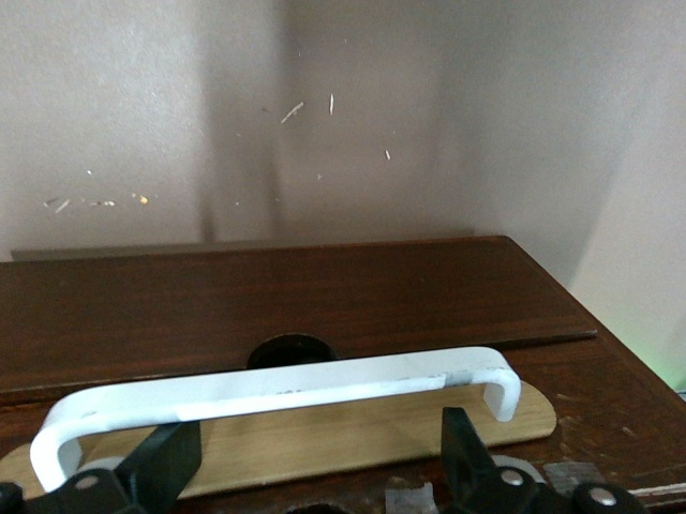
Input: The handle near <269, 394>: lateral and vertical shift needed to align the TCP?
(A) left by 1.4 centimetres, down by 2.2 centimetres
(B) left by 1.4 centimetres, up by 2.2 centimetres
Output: B
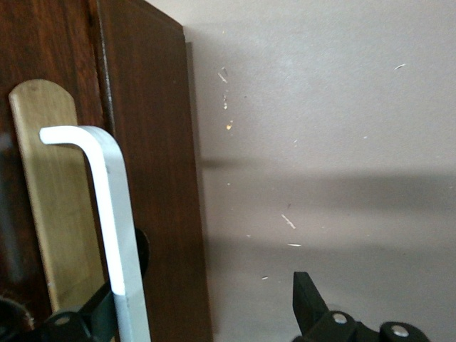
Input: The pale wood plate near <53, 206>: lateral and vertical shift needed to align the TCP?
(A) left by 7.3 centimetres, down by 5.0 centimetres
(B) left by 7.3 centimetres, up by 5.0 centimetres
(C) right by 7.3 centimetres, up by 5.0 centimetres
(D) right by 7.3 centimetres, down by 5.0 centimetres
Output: B
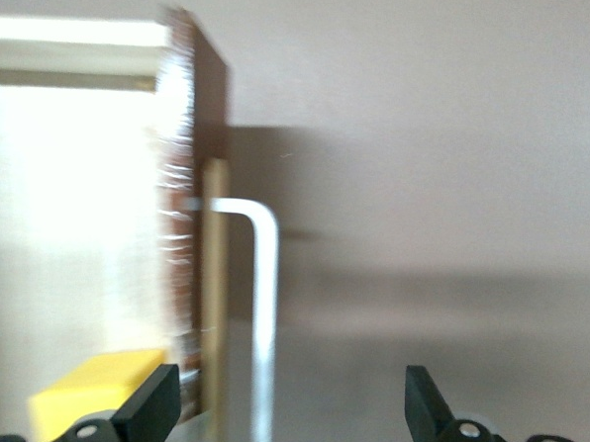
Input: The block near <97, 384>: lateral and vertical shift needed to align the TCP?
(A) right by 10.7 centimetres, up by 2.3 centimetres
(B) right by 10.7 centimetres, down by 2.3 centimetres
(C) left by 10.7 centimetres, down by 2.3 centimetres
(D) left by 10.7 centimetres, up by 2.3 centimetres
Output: C
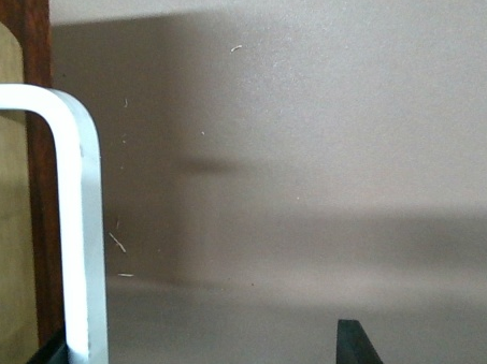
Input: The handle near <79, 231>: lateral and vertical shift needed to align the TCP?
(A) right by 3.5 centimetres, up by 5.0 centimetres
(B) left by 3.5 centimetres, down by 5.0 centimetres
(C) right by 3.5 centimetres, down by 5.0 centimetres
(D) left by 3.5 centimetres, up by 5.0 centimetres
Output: D
